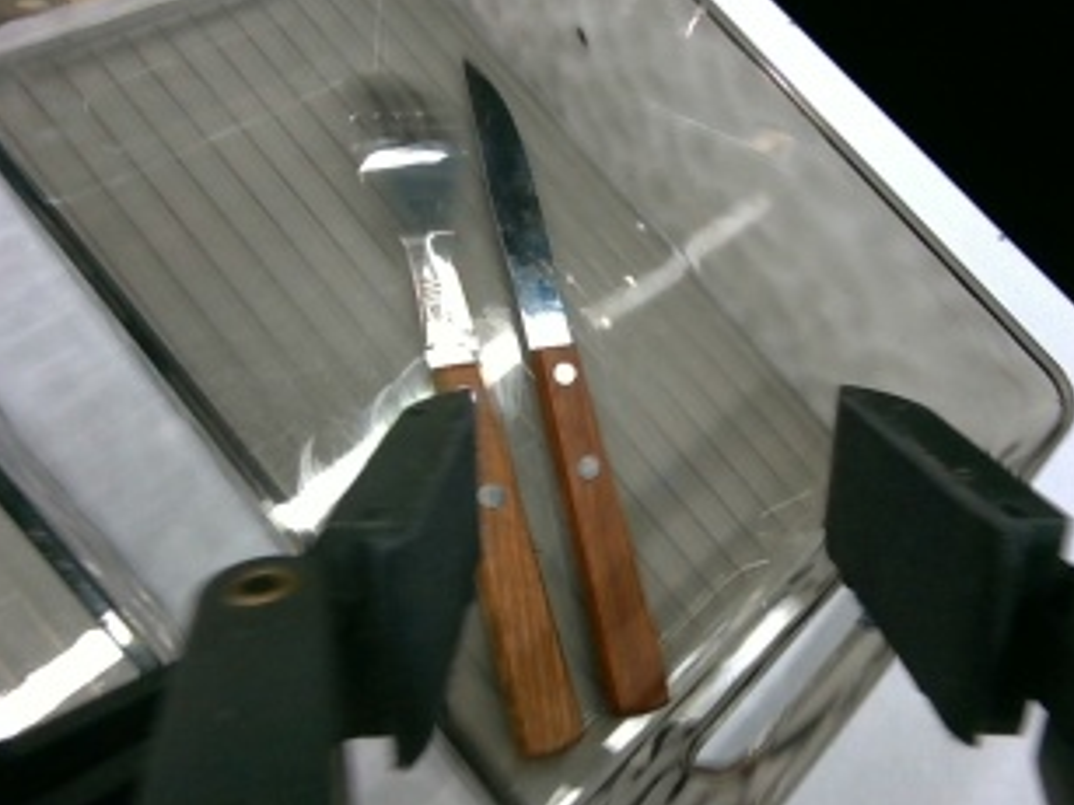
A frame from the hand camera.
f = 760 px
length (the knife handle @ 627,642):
10.0 cm
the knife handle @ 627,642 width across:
1.5 cm
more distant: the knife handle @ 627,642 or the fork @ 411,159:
The fork
